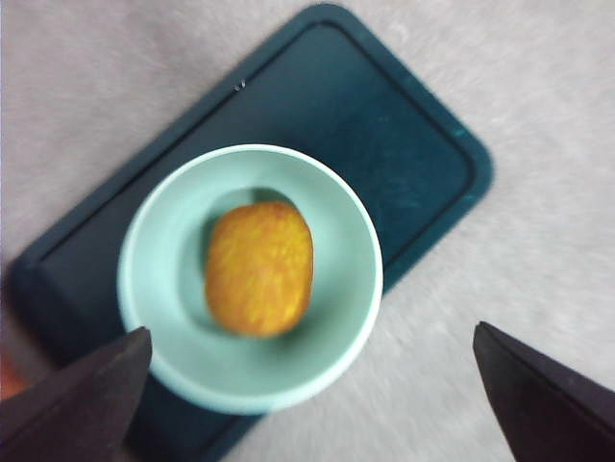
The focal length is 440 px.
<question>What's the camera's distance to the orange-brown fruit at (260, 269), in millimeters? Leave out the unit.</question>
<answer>216</answer>
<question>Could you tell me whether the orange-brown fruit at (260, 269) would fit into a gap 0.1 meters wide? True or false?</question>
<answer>True</answer>
